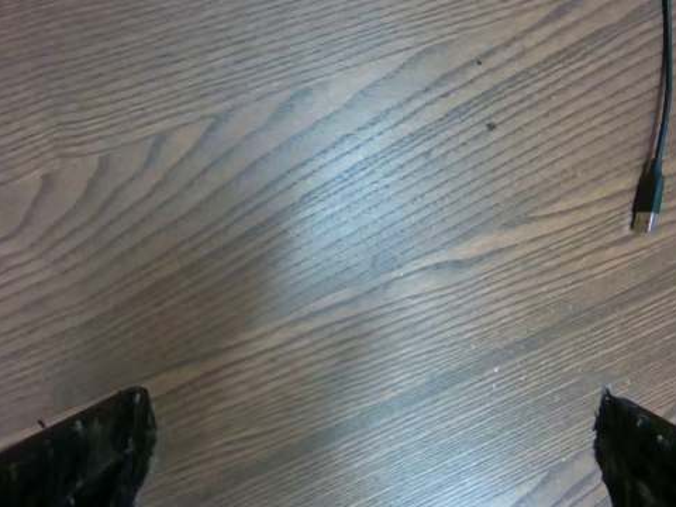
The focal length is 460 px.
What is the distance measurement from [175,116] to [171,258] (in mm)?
79

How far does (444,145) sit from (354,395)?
0.162 meters

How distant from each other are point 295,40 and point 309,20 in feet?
0.048

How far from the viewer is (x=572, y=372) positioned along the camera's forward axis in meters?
0.289

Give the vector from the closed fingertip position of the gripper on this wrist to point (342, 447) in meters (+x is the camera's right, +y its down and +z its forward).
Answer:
(-0.005, 0.083, 0.182)

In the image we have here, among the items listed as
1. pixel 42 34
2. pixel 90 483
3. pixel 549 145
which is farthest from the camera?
pixel 549 145

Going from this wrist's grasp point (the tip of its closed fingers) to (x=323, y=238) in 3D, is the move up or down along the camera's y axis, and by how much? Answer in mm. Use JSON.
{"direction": "up", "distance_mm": 43}

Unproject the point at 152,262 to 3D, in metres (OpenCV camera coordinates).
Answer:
(-0.102, 0.005, 0.265)

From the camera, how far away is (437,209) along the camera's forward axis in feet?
0.913

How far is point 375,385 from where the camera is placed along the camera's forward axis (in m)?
0.278

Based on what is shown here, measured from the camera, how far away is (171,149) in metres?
0.264

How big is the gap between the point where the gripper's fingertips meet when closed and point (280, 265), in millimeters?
183

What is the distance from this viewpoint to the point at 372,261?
0.276 meters

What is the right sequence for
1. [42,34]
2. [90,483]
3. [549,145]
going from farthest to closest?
1. [549,145]
2. [42,34]
3. [90,483]

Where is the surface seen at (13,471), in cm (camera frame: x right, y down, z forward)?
(-4.3, 2.9, 6.5)

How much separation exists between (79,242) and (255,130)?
113 millimetres

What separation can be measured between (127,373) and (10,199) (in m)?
0.111

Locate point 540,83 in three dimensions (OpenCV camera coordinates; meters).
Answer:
(0.130, -0.109, 0.282)

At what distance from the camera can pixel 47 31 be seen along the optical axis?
25.7 cm

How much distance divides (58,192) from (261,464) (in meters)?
0.189

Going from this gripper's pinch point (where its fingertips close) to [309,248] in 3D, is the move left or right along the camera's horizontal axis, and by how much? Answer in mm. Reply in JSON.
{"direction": "left", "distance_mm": 25}

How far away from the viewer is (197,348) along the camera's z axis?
268mm

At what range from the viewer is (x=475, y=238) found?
0.922 feet

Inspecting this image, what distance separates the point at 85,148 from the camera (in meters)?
0.260

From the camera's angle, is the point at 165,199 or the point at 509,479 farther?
the point at 509,479

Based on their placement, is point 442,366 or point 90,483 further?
point 442,366

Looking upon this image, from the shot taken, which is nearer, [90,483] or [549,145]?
[90,483]
